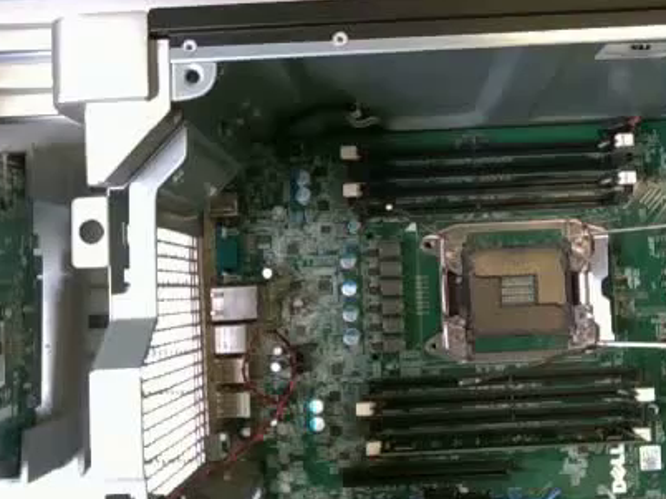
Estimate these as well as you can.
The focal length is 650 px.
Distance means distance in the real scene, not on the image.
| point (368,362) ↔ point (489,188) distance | 0.12 meters. |
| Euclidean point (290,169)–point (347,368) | 0.11 meters. |
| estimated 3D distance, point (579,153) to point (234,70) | 0.21 meters. |
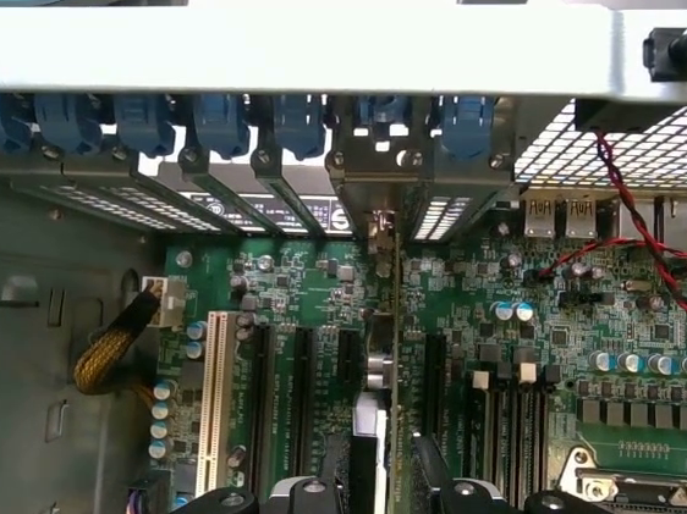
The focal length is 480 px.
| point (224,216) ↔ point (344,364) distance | 0.09 meters. |
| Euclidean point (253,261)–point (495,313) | 0.12 meters. |
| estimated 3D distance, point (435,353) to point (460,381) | 0.02 meters. |
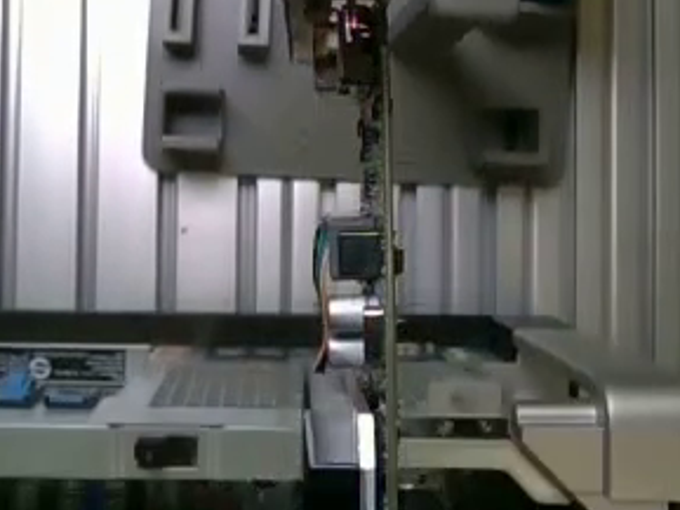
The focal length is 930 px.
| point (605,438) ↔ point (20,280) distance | 0.28 meters. |
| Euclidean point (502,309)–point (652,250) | 0.08 meters. |
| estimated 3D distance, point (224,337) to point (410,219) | 0.11 meters. |
